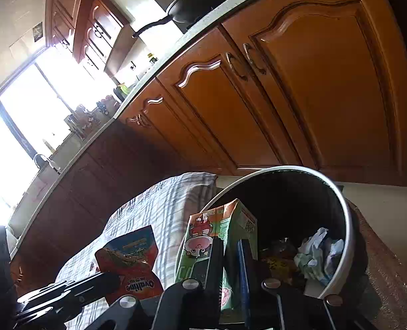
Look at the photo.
Question: Given 70 centimetres, is the spot at <125, 36> nearer the camera than that?
Answer: nope

Question: Given 10 centimetres, is the spot at <204, 310> nearer the camera than that?
Answer: yep

Question: Given 55 centimetres, is the spot at <139, 90> nearer the camera than that?
Answer: nope

Question: Given 20 centimetres, is the spot at <285, 37> nearer the camera than that?
Answer: nope

Question: Given 70 centimetres, is the spot at <376, 134> nearer the camera than that?
Answer: yep

Question: Given 80 centimetres, is the spot at <386, 167> nearer the camera than that?
Answer: yep

Question: What's the camera depth reading for the spot at <316, 113>? Reply in plain English.
Answer: About 54 centimetres.

